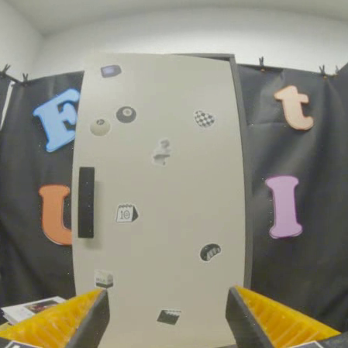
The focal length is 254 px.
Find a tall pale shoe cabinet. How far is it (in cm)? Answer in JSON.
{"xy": [163, 219], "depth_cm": 48.7}
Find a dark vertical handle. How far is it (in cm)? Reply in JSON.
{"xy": [86, 202], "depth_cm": 45.1}
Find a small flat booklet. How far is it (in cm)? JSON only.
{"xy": [32, 309], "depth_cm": 72.3}
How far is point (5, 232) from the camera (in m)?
1.098
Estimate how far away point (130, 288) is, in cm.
46.0
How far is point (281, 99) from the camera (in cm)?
107.3
